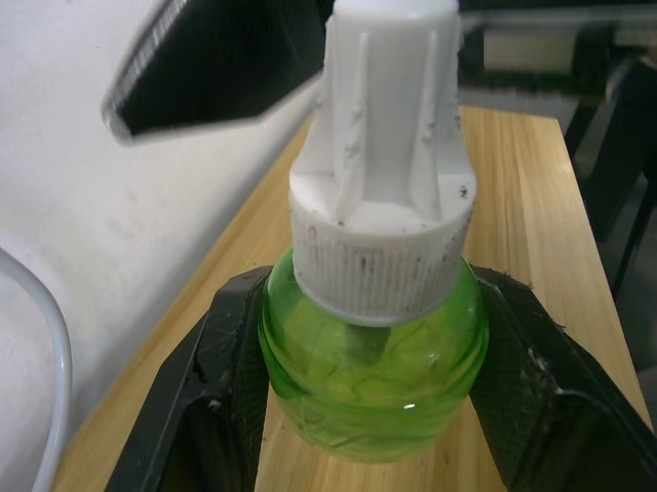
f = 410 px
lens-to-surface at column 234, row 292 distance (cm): 7.5
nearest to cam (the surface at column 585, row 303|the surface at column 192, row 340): surface at column 192, row 340
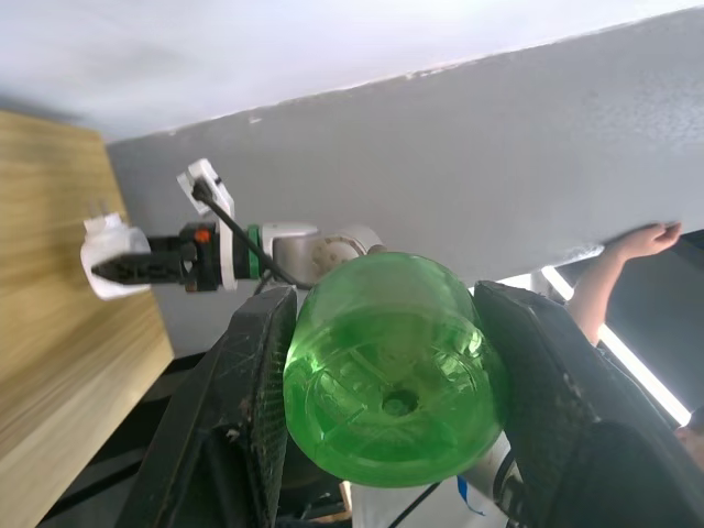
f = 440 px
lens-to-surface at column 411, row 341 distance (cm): 7.7
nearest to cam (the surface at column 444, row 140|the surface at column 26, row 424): surface at column 26, row 424
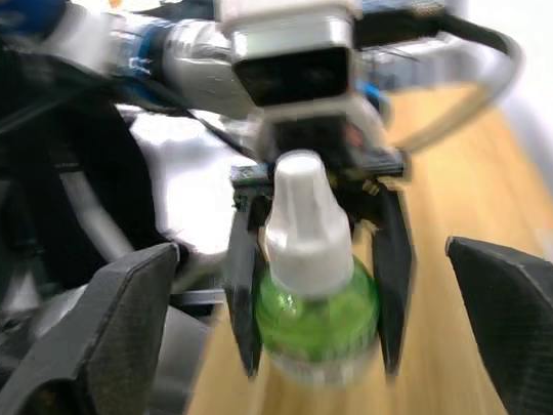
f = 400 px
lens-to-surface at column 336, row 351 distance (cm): 12.2
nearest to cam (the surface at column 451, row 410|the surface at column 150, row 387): surface at column 150, row 387
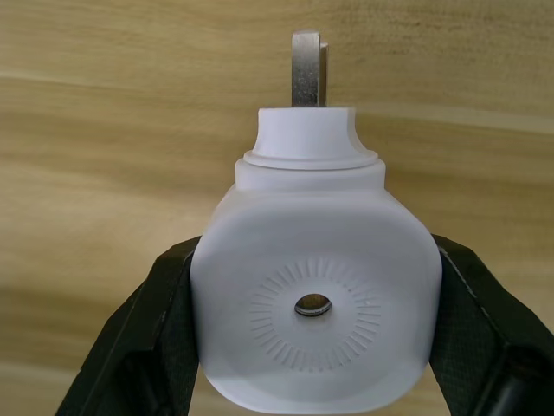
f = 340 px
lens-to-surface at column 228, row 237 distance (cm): 7.1
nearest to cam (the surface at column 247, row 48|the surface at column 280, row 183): surface at column 280, row 183
